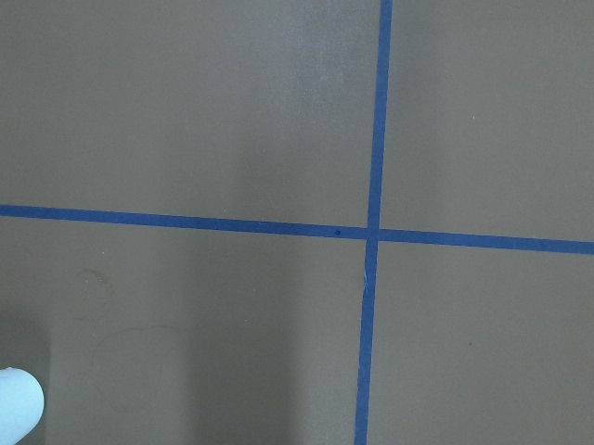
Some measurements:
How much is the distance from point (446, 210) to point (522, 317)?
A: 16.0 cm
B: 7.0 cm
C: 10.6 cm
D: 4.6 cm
C
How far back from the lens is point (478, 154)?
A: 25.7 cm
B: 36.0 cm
B
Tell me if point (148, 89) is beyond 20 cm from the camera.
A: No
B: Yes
B
